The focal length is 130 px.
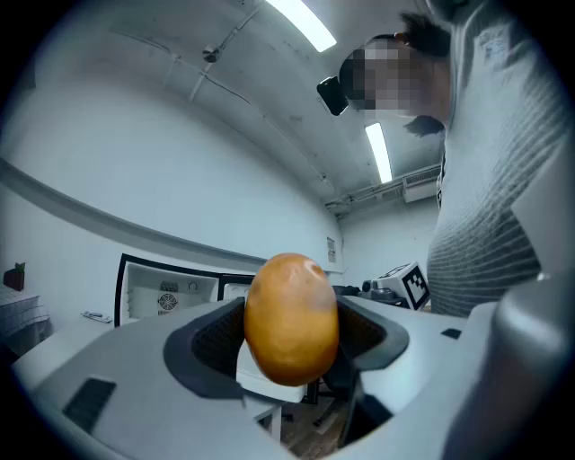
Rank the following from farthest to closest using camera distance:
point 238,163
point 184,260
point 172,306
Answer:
point 238,163 > point 184,260 > point 172,306

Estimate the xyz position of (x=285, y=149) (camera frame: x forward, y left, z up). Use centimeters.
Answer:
(201.1, 5.7, 131.0)

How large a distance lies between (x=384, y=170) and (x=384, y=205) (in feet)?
4.91

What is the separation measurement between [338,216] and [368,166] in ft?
5.32

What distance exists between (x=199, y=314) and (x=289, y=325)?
6.0 cm

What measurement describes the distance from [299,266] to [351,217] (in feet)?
12.32

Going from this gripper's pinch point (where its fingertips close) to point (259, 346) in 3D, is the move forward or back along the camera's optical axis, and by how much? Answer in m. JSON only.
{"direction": "back", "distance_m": 0.032}

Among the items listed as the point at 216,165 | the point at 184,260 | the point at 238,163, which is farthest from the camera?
the point at 238,163

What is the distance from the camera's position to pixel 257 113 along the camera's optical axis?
1435mm

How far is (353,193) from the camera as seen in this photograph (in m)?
2.85

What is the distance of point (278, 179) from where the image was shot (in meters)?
2.12

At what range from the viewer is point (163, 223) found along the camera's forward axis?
2.858 feet

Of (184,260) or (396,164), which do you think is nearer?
(184,260)

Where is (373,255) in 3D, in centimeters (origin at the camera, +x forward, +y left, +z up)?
(278.2, -193.5, -58.9)

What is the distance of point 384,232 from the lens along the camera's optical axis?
277.0 cm

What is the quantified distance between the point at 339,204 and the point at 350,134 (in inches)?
65.70

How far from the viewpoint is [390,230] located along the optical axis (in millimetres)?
2708

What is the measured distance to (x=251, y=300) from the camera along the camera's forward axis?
0.10 m

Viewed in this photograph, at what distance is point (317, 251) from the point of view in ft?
7.94

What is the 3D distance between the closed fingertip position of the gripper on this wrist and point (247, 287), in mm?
428

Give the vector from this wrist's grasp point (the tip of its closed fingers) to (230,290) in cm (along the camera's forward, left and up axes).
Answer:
(37.6, 23.9, -18.7)

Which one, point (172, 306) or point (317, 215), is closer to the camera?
point (172, 306)

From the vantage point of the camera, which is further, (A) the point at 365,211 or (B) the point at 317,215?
(A) the point at 365,211

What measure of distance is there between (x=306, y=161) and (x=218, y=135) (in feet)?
4.32

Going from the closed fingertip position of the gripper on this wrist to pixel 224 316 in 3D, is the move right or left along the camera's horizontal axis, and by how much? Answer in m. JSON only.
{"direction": "left", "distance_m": 0.051}

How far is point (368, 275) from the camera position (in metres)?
2.70

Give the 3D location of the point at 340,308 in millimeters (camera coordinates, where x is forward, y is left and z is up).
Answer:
(96, -41, -63)
